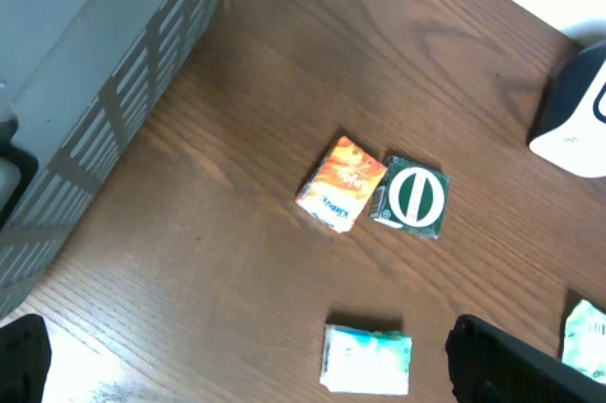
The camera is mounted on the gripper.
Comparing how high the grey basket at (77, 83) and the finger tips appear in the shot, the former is higher.
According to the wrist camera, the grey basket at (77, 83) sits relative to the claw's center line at 4 cm up.
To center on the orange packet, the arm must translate right.
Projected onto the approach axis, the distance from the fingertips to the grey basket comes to 11 cm.
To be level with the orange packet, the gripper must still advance 26 cm.
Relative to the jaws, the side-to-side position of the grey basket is 7 cm to the left.
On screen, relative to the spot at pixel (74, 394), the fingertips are higher.
